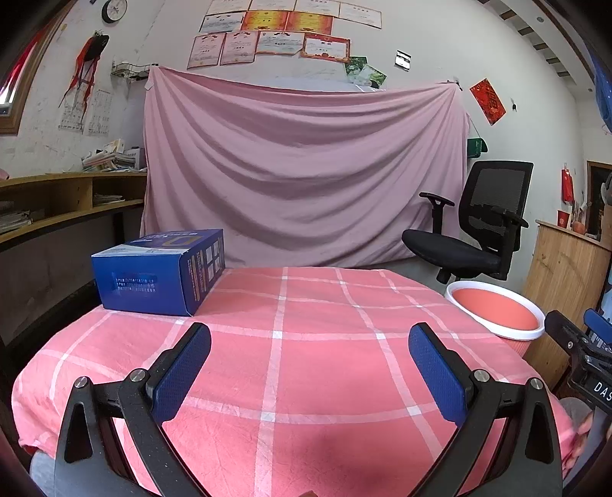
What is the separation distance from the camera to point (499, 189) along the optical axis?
2.727ft

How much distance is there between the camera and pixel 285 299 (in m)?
0.319

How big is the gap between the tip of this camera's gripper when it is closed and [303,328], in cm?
12.1

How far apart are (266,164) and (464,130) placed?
47.99 inches

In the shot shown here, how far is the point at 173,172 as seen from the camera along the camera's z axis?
971mm

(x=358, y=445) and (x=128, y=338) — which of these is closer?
(x=358, y=445)

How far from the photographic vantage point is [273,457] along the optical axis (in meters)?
0.101

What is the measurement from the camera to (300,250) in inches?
46.60

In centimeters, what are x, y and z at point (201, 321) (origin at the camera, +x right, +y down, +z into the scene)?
(-11.8, 7.0, 23.6)

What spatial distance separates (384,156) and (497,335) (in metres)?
1.043

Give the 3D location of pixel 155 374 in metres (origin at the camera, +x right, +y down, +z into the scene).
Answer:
(-0.053, 0.041, 0.062)

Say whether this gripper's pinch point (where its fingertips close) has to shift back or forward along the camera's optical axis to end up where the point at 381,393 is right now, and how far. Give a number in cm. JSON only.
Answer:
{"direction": "forward", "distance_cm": 2.7}

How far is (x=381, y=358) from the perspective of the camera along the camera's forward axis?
199 millimetres

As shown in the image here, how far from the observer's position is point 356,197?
115.1cm

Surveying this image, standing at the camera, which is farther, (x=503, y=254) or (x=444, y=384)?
(x=503, y=254)

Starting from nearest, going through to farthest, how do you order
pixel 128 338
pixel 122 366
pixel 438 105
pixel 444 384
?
1. pixel 444 384
2. pixel 122 366
3. pixel 128 338
4. pixel 438 105

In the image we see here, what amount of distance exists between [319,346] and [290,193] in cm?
98.3

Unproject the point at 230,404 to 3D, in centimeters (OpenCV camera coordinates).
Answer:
(-5.5, 10.5, 13.9)

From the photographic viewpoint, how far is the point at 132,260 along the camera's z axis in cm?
21.0

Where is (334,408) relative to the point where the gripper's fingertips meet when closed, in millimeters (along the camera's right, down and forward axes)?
(20, 74, 15)

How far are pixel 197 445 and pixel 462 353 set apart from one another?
0.256 metres

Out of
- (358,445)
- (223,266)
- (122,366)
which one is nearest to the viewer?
(358,445)

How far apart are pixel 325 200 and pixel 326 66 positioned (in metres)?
0.789

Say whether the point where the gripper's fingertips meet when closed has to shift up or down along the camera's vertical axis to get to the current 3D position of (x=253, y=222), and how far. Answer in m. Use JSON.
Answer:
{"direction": "up", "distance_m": 0.206}

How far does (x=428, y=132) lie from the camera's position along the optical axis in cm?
108.1

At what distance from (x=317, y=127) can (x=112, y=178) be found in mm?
1008

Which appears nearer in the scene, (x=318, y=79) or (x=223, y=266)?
(x=223, y=266)
